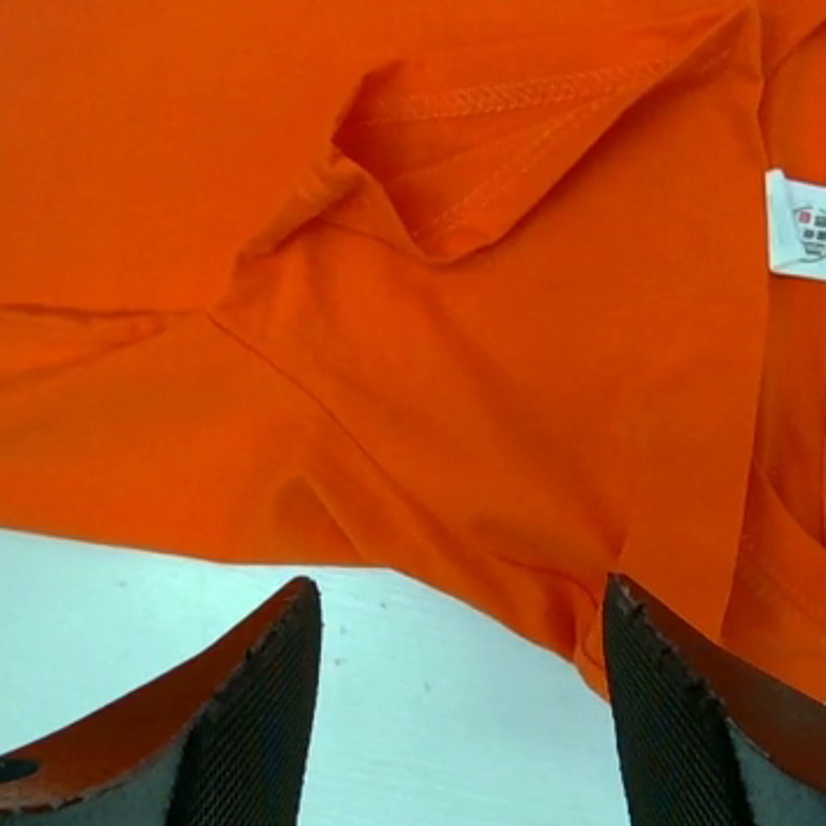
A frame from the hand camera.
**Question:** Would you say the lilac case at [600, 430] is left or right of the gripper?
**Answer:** I'd need a view that shows the lilac case, and this one doesn't.

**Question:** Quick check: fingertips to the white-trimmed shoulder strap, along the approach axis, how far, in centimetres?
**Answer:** No white-trimmed shoulder strap in view, so I can't say.

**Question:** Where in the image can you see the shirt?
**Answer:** [292, 196]

